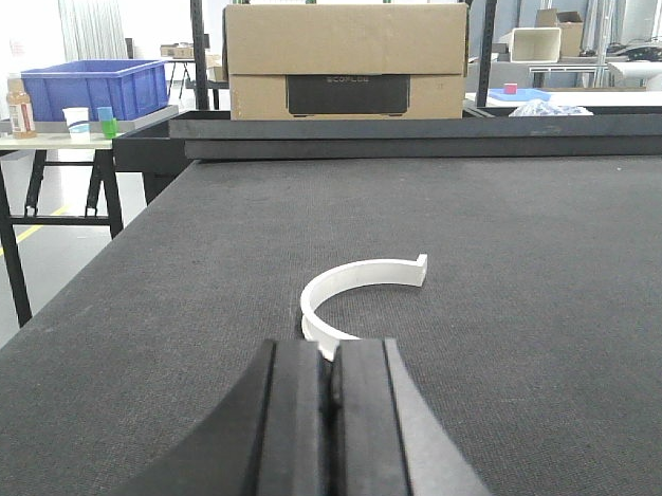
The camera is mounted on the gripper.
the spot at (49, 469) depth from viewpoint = 31 cm
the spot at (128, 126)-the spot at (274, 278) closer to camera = The spot at (274, 278)
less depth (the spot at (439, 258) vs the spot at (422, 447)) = The spot at (422, 447)
